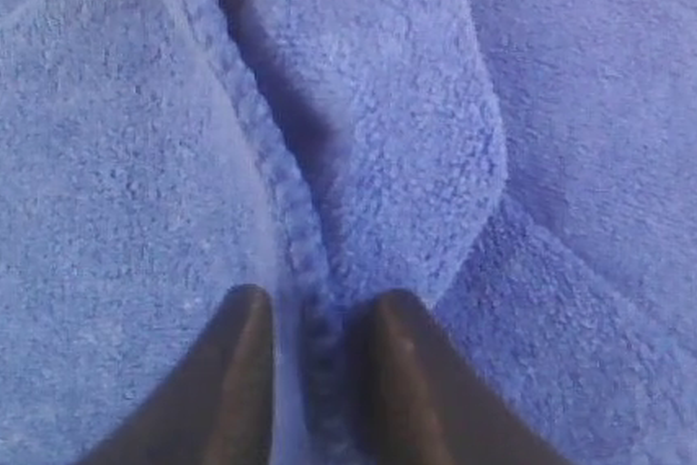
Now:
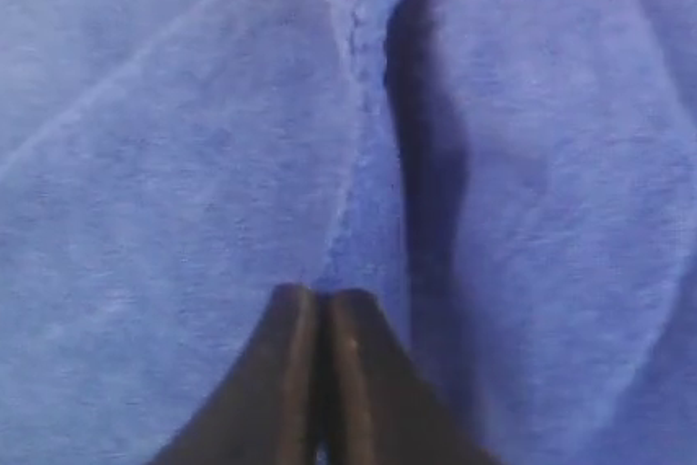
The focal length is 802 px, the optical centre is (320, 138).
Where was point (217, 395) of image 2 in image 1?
on the gripper
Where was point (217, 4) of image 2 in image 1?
out of view
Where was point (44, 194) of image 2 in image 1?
out of view
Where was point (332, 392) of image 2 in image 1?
on the gripper
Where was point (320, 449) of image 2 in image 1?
on the gripper
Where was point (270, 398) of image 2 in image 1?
on the gripper
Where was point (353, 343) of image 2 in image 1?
on the gripper
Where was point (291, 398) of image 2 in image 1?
on the gripper
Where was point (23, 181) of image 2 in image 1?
out of view
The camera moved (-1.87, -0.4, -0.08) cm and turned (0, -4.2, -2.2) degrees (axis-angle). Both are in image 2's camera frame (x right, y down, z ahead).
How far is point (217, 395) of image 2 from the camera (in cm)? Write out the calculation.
Same point in image 1: it moves with the camera, so can't triangulate
Depth ≈ 8.6 cm
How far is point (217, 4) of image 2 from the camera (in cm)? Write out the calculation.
Same point in image 1: out of view, so can't triangulate
Depth ≈ 17.5 cm
